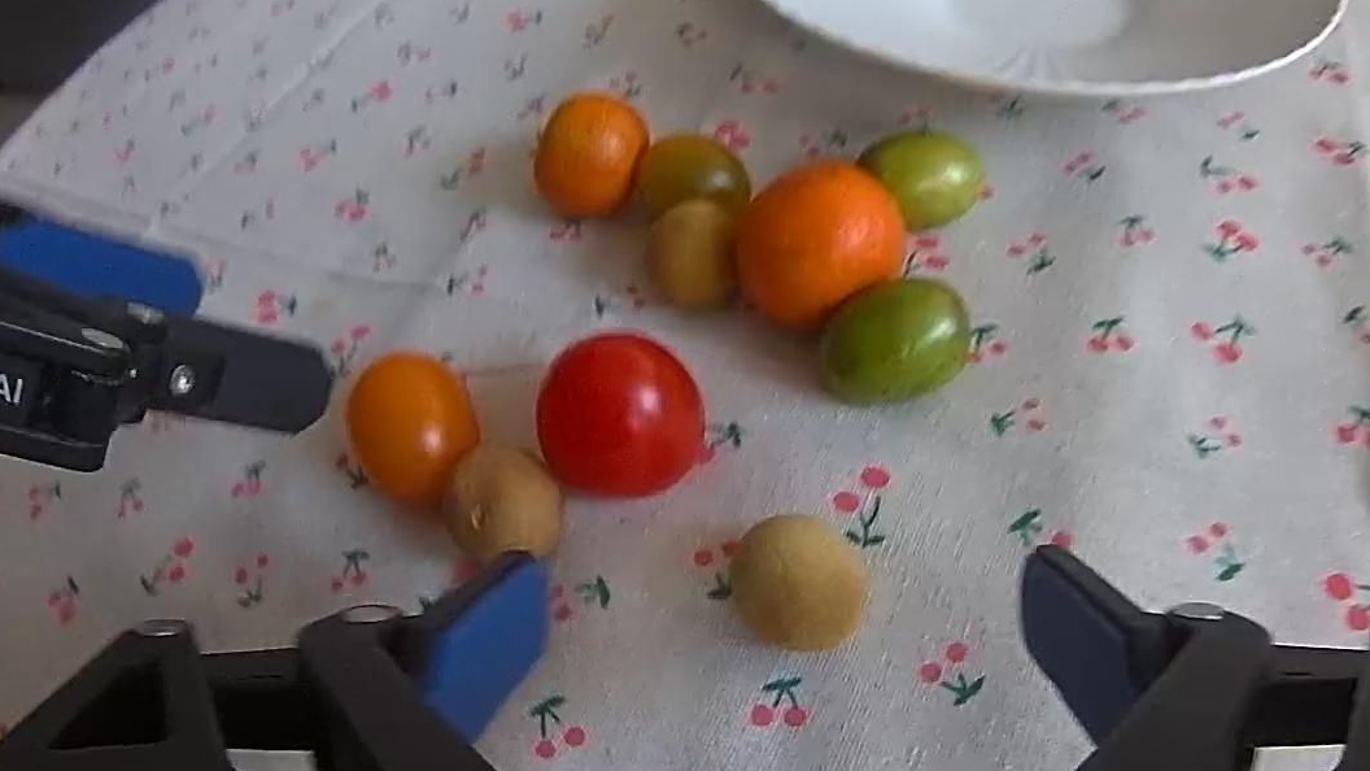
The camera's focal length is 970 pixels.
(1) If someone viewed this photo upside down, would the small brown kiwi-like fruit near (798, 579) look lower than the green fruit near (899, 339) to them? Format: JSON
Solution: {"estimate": "no"}
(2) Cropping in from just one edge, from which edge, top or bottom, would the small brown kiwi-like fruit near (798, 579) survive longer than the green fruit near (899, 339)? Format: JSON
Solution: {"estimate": "top"}
